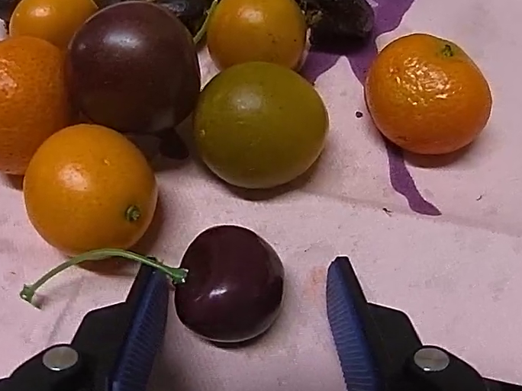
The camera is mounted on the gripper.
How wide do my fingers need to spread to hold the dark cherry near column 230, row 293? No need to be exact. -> roughly 24 mm
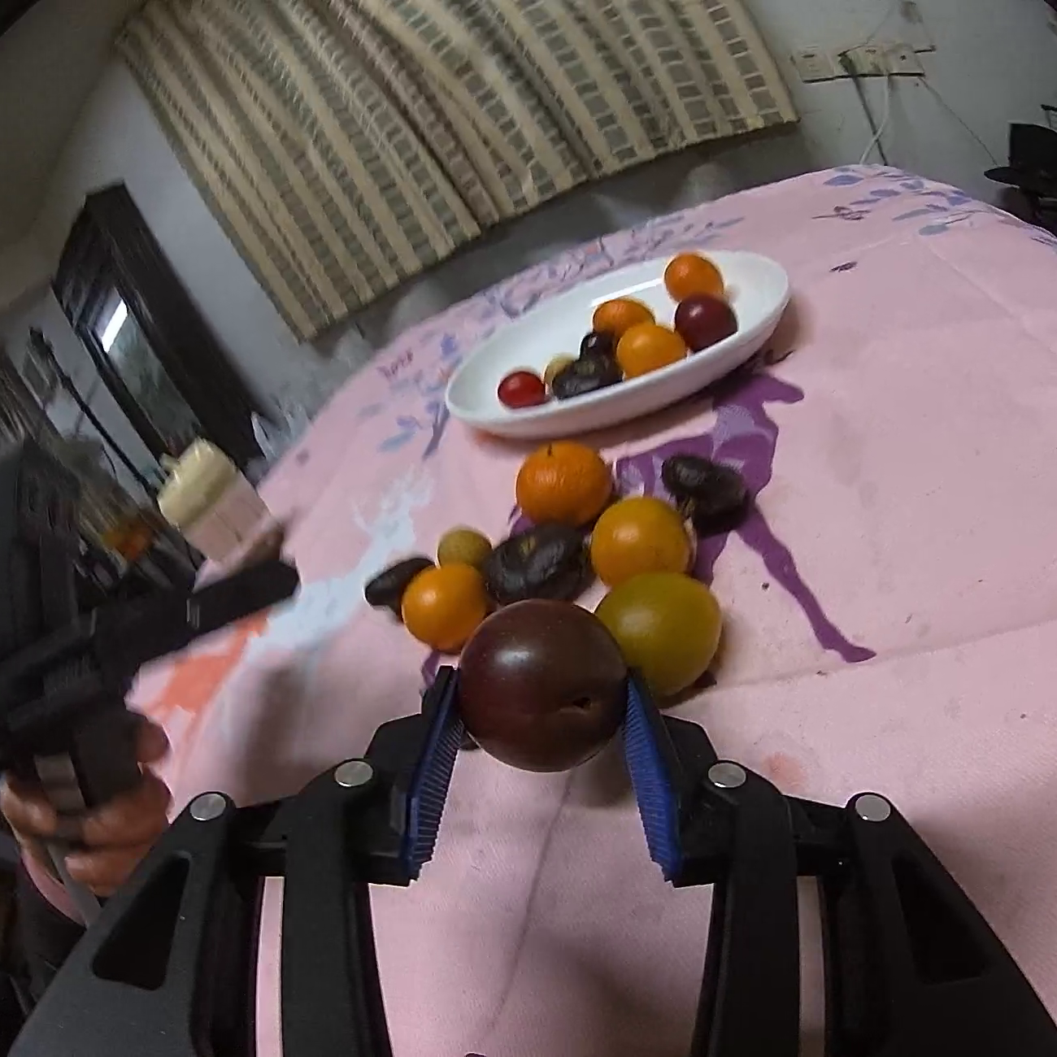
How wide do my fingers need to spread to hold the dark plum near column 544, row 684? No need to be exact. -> roughly 39 mm
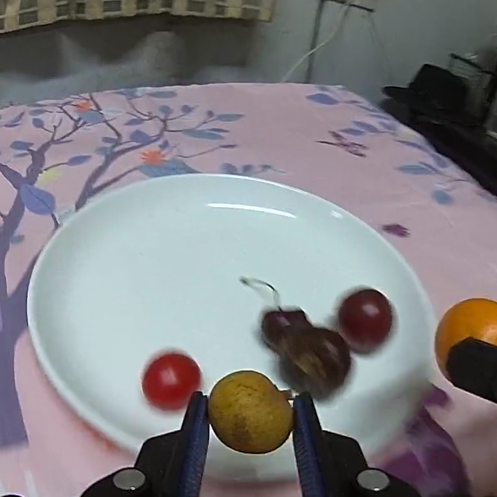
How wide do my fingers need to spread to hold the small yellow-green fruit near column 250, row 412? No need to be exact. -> roughly 24 mm
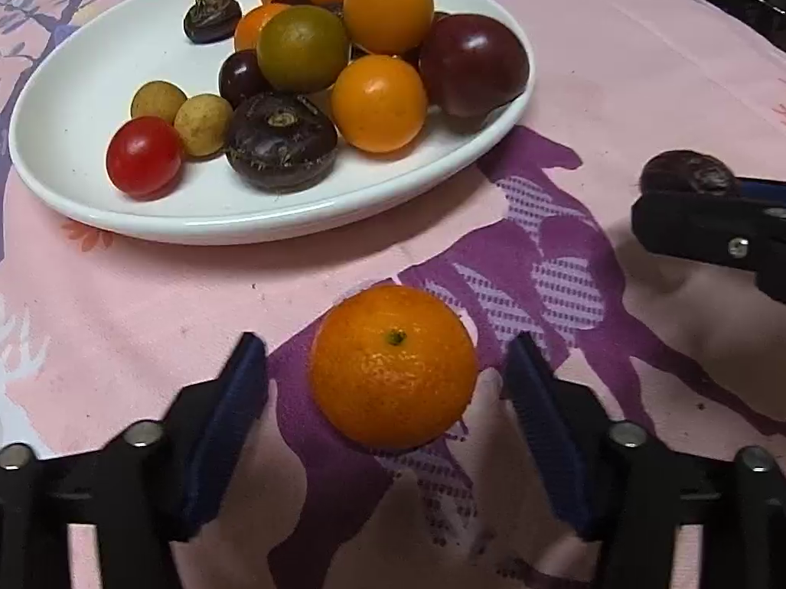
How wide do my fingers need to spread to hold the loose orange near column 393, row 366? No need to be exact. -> roughly 43 mm
